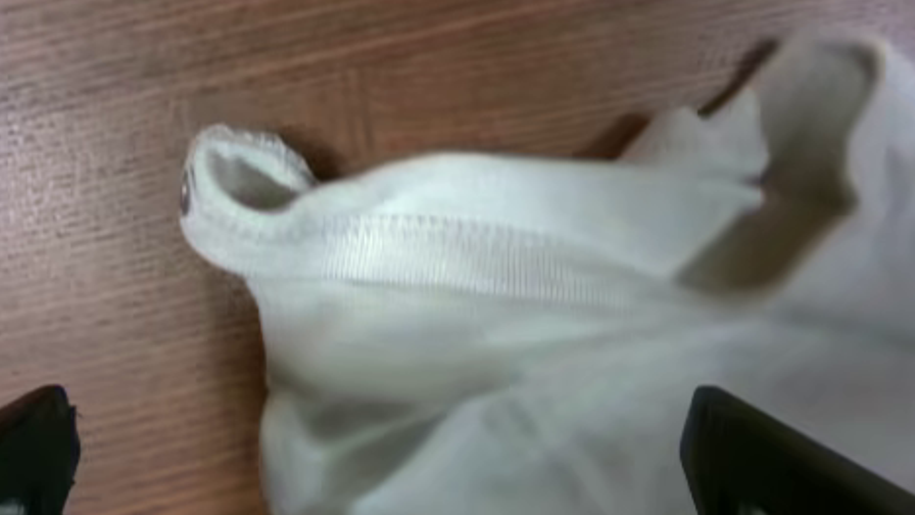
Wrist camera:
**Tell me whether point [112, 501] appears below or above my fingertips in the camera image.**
below

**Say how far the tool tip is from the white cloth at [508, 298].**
5.3 centimeters

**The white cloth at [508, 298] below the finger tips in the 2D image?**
no

